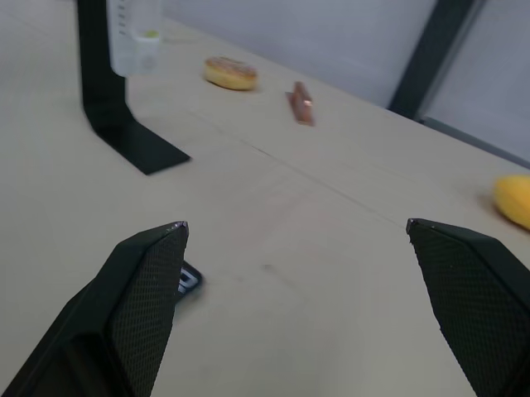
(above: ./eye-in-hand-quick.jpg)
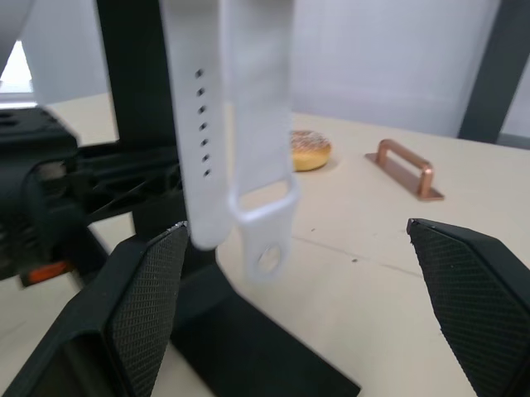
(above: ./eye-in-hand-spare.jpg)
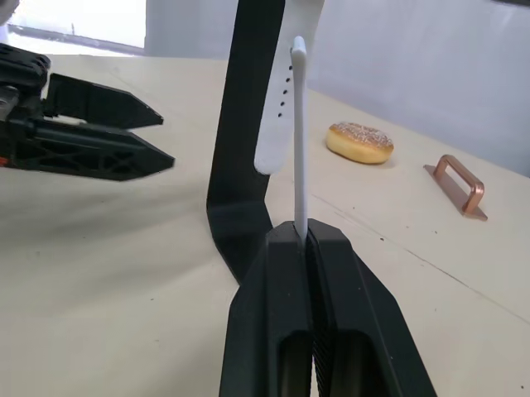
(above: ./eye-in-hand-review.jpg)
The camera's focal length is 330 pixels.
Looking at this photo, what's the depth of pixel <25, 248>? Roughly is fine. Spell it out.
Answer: One hundred ninety-four millimetres
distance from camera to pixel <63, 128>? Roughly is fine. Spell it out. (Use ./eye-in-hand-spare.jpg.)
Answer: One hundred sixteen millimetres
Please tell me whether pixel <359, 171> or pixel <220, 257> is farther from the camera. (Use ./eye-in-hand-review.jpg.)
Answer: Pixel <359, 171>
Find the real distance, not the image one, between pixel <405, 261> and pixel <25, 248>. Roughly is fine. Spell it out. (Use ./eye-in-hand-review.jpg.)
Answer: Two hundred seventy-one millimetres
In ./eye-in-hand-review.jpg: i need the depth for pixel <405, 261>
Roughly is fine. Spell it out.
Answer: Two hundred sixty-eight millimetres
